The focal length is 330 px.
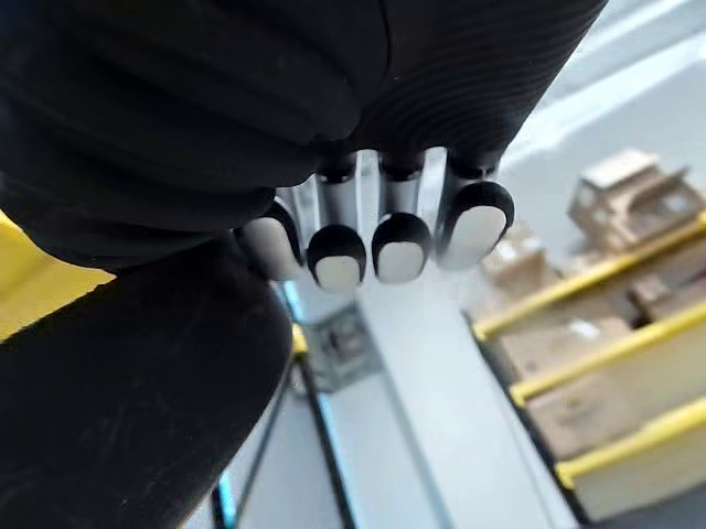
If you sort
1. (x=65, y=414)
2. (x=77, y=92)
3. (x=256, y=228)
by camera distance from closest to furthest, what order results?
1. (x=77, y=92)
2. (x=65, y=414)
3. (x=256, y=228)

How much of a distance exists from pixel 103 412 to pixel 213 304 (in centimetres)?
3.2

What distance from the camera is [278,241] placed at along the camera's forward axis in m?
0.103

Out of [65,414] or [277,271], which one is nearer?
[65,414]

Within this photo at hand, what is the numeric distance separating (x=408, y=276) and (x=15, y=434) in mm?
113

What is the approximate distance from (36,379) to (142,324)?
0.067 feet

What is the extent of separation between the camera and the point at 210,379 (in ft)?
0.265

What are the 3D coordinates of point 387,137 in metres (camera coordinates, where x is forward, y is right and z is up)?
(0.088, 0.012, 0.037)

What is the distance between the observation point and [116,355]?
69 millimetres

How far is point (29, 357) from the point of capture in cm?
6.5

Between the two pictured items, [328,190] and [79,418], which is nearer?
[79,418]

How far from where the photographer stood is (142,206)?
56mm

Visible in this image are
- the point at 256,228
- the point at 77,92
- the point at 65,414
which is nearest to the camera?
the point at 77,92

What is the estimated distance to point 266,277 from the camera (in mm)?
108

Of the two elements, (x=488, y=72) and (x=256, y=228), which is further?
(x=256, y=228)

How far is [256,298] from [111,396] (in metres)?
0.042

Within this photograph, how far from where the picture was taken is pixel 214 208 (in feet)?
0.213

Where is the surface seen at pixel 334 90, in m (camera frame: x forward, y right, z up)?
(0.058, -0.002, 0.032)

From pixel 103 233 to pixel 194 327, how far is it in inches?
1.12

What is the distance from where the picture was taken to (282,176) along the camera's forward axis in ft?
0.216

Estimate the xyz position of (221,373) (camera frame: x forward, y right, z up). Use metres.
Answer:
(0.083, -0.031, -0.024)

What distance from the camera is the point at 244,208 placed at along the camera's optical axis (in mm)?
70

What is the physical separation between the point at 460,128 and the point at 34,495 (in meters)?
0.121
